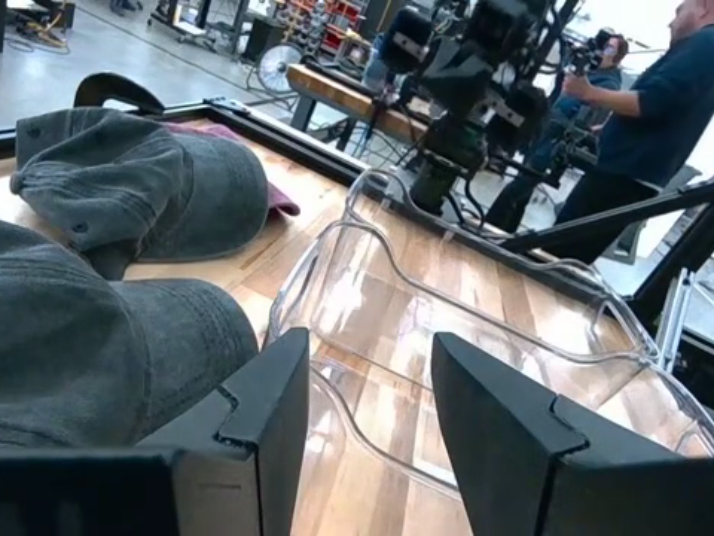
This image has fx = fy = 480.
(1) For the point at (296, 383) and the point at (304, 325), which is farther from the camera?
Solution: The point at (304, 325).
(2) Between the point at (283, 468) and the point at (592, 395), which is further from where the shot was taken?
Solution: The point at (592, 395).
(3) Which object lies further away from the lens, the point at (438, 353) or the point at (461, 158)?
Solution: The point at (461, 158).
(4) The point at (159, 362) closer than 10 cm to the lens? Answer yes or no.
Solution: No.
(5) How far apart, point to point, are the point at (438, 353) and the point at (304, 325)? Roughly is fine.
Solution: ~30 cm.
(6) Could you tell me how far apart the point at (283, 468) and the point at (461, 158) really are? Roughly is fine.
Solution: ~67 cm.
